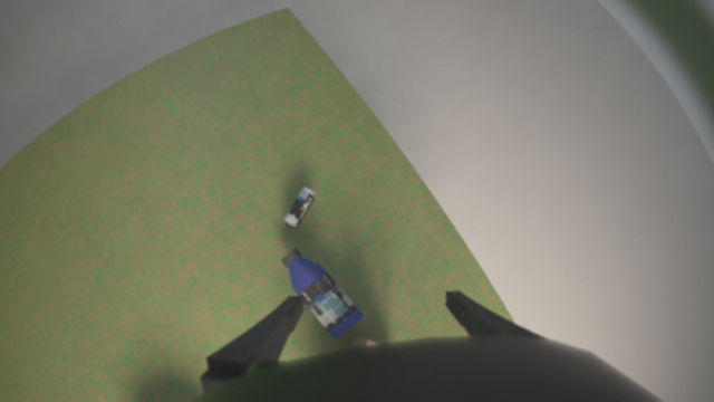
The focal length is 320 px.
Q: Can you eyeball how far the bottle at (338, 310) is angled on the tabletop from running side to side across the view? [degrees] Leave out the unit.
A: 49
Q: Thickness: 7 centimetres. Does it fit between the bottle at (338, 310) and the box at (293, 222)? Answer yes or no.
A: No.
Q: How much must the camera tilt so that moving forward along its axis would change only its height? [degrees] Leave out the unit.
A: 21
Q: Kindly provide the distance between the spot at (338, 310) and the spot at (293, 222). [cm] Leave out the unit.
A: 14
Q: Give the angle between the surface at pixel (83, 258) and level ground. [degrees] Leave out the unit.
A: 0
